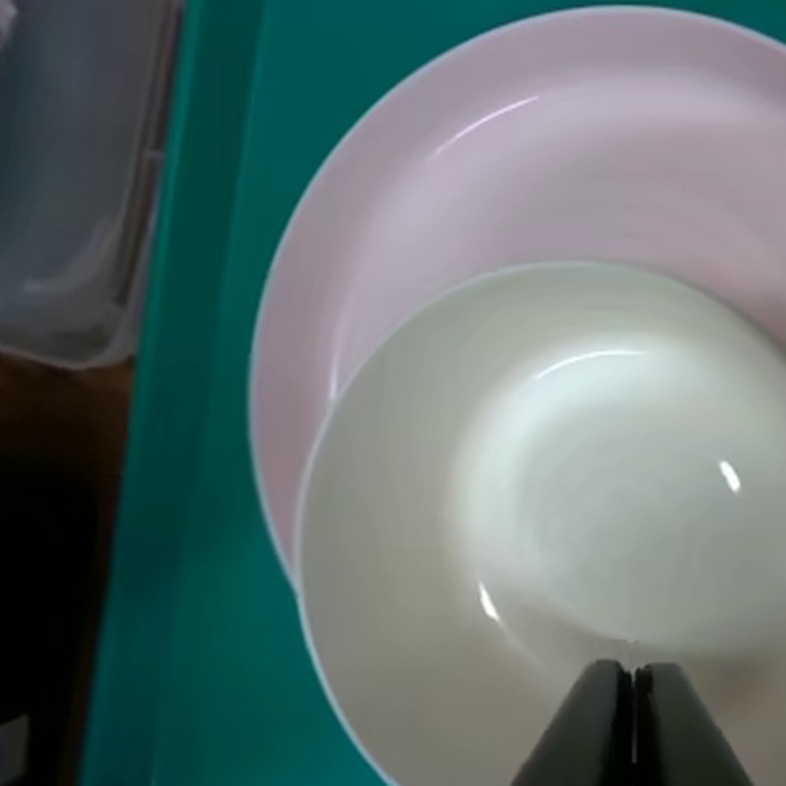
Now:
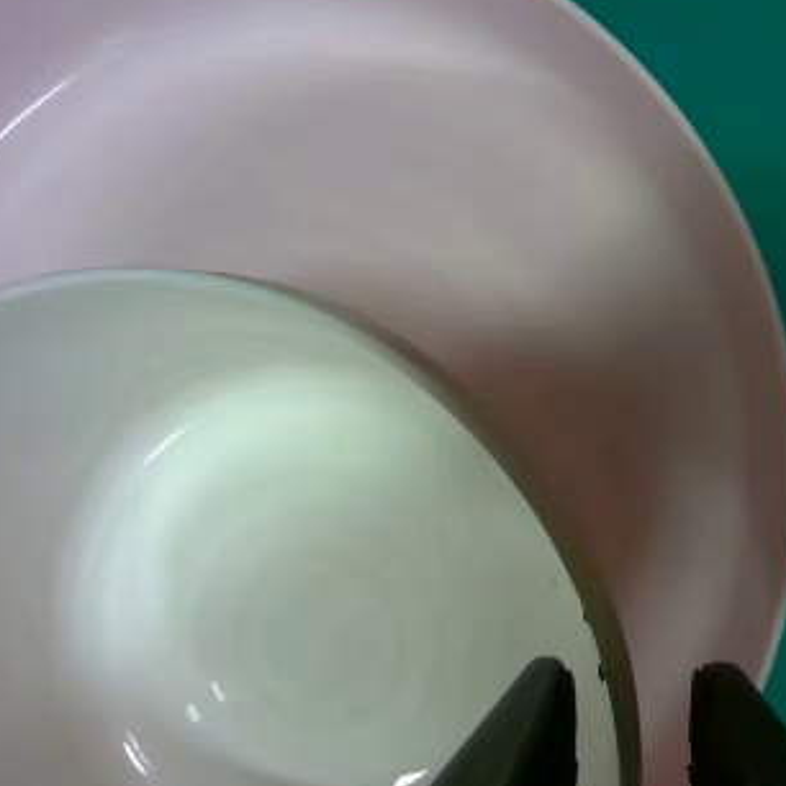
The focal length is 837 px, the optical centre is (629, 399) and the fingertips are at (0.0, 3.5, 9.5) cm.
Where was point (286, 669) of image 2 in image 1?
[602, 547]
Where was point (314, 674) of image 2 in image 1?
[622, 551]
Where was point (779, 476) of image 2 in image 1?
out of view
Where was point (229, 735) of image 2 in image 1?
[556, 593]
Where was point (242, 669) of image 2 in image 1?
[570, 547]
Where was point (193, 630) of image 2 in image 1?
[536, 516]
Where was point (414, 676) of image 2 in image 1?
[696, 556]
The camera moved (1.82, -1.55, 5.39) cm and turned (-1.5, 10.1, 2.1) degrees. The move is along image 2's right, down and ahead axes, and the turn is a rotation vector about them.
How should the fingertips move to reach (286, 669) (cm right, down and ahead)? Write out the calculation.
In image 1: (602, 547)
Lens distortion: small
Without the rotation = (602, 547) rotated by (1.5, -10.1, -2.1) degrees = (458, 531)
Parallax in x = 458 - 286 = 172 px
Pixels from centre = 458 - 629 = -171 px
Depth = (focal length × move right - pixels from centre × move ahead) / parallax = (837 × 1.82 - (-171) × 5.39) / 172 = (1523.34 - (-921.69)) / 172 = 2445.03 / 172 = 14.2 cm
Right of the camera = (x - centre x) × depth / focal length = (286 - 629) × 14.2 / 837 = -5.8 cm
Down from the camera = (y - centre y) × depth / focal length = (669 - 399) × 14.2 / 837 = 4.6 cm
From the fingertips = (right, down, depth) - fingertips = (-5.8, 4.6, 14.2) - (0.0, 3.5, 9.5) = (-5.8, 1.1, 4.7) cm
Would closing now pinch that exact spot? no
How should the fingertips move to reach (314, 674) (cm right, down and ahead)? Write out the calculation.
In image 1: (622, 551)
Lens distortion: small
Without the rotation = (622, 551) rotated by (1.5, -10.1, -2.1) degrees = (478, 534)
Parallax in x = 478 - 314 = 164 px
Pixels from centre = 478 - 629 = -151 px
Depth = (focal length × move right - pixels from centre × move ahead) / parallax = (837 × 1.82 - (-151) × 5.39) / 164 = (1523.34 - (-813.89)) / 164 = 2337.23 / 164 = 14.3 cm
Right of the camera = (x - centre x) × depth / focal length = (314 - 629) × 14.3 / 837 = -5.4 cm
Down from the camera = (y - centre y) × depth / focal length = (674 - 399) × 14.3 / 837 = 4.7 cm
From the fingertips = (right, down, depth) - fingertips = (-5.4, 4.7, 14.3) - (0.0, 3.5, 9.5) = (-5.4, 1.2, 4.8) cm
Would closing now pinch that exact spot? no
